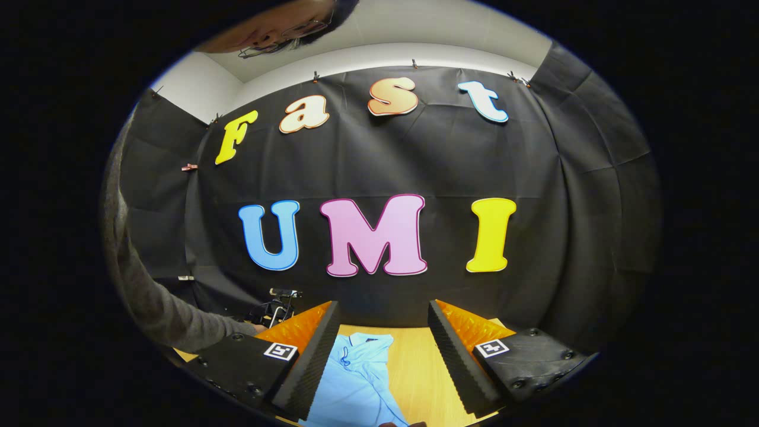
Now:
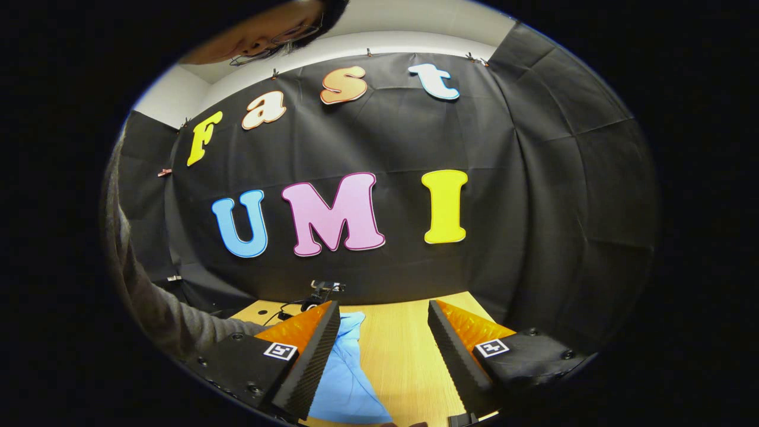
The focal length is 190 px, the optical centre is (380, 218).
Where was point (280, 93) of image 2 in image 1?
[322, 98]
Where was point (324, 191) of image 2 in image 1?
[367, 210]
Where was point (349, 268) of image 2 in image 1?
[385, 292]
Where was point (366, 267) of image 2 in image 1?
[402, 292]
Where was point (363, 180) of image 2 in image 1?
[411, 203]
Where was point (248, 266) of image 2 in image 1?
[273, 279]
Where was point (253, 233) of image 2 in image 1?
[283, 246]
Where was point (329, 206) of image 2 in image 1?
[372, 227]
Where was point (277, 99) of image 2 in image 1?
[320, 105]
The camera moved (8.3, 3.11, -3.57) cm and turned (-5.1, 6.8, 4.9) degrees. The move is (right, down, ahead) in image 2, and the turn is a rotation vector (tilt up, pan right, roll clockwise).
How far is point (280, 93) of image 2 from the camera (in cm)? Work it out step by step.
Same point in image 1: (322, 98)
Lens distortion: too large to triangulate
Estimated depth ≈ 59.7 cm
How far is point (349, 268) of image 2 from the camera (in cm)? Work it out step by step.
Same point in image 1: (385, 292)
Lens distortion: too large to triangulate
Estimated depth ≈ 71.6 cm
